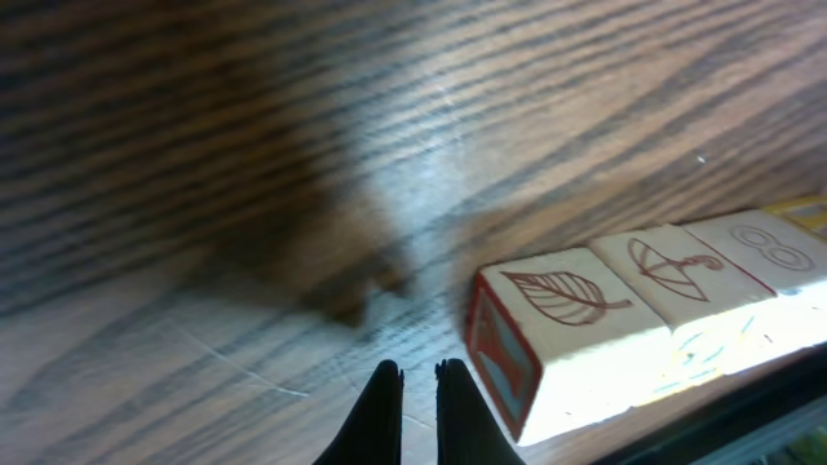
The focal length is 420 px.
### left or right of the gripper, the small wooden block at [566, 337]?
Right.

